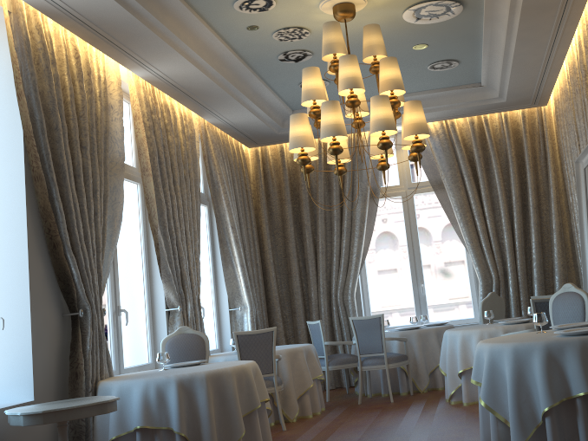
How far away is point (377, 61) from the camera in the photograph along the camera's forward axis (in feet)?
25.1

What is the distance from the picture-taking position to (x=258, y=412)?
718cm

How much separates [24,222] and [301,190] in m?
6.52

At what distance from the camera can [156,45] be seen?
7.87m

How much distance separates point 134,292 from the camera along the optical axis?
944cm

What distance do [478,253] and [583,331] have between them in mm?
6389

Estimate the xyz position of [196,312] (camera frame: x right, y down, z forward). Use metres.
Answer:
(-1.18, 1.11, 9.54)

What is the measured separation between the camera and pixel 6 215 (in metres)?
6.72

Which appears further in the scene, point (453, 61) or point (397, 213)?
point (397, 213)

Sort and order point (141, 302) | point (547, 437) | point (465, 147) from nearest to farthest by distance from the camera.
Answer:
point (547, 437), point (141, 302), point (465, 147)

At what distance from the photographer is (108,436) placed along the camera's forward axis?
6.62 meters

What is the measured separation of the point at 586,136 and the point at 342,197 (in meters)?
4.52

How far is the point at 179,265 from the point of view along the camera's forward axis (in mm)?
9394

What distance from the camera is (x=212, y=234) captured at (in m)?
11.8

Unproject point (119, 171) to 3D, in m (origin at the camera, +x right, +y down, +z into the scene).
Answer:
(-1.82, -0.51, 8.21)

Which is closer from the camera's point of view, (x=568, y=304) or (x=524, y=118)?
(x=568, y=304)

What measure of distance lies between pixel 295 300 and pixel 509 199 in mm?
3809

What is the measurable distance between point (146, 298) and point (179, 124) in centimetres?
237

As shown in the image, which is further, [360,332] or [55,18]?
[360,332]

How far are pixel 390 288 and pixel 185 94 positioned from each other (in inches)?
421

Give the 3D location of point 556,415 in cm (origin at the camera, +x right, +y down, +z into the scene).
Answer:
(188, 140, 546)

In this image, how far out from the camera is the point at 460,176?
12.1 metres

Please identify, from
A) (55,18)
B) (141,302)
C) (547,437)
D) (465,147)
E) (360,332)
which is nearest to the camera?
(547,437)
